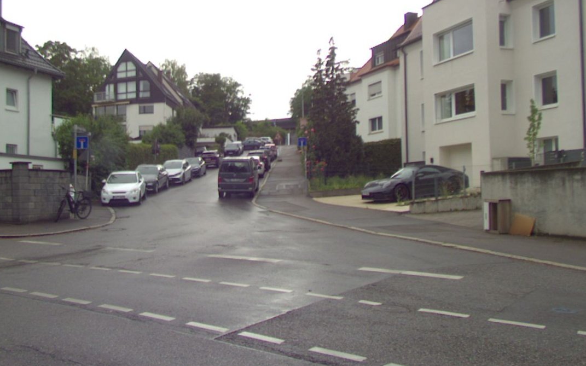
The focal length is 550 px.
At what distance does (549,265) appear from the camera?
9.20m

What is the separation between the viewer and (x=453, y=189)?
22923 millimetres

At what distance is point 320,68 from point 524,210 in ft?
68.6

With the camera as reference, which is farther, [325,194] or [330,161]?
[330,161]

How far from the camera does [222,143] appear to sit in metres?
76.5

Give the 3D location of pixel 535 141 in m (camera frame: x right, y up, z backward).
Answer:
(9.50, 1.60, -23.55)

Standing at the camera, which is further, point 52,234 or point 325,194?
point 325,194

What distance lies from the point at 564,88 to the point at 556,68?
931 millimetres

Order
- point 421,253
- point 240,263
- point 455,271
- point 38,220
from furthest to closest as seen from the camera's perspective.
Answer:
point 38,220
point 421,253
point 240,263
point 455,271

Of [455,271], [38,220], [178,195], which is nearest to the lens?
[455,271]

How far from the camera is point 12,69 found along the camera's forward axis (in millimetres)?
26798

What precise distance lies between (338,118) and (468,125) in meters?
7.86

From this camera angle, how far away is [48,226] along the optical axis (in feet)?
54.1

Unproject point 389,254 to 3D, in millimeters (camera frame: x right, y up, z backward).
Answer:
(1714, -1274, -10413)

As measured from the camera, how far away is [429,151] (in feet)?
98.9

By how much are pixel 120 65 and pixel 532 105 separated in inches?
2112

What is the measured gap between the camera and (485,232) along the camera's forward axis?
46.3 feet

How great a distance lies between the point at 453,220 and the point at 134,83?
187 feet

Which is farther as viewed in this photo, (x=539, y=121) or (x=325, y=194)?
(x=325, y=194)

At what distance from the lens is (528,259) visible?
9629mm

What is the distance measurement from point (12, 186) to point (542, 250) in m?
14.4

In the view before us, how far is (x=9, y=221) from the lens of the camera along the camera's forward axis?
645 centimetres

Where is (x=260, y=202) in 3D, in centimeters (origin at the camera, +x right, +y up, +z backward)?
(-164, -90, -2646)
